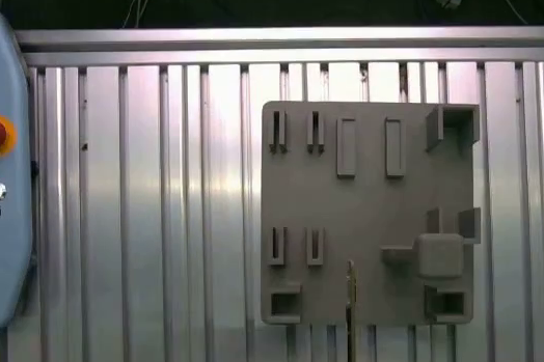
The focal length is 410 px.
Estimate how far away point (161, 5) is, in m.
1.232
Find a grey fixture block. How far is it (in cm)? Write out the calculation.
Location: (362, 201)
Opposite edges: (369, 322), (372, 103)
Apparent span = sqrt((372 - 369)**2 + (322 - 103)**2) = 219 px
Real span ~ 21.5 cm
Depth = focal length * real span / apparent span = 410 * 21.5 / 219 = 40.3 cm
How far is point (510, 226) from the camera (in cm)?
41.2
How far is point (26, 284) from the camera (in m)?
0.392
